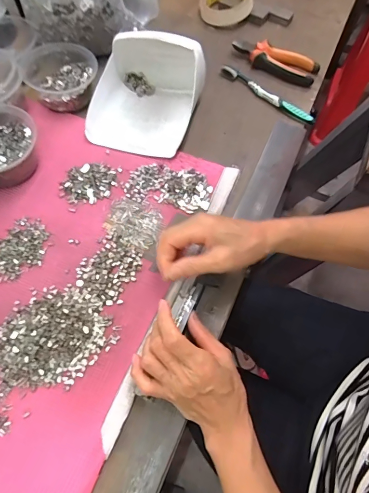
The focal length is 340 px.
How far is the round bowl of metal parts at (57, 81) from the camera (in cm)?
53.6
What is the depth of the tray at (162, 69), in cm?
50.7
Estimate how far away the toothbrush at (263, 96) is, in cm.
55.9
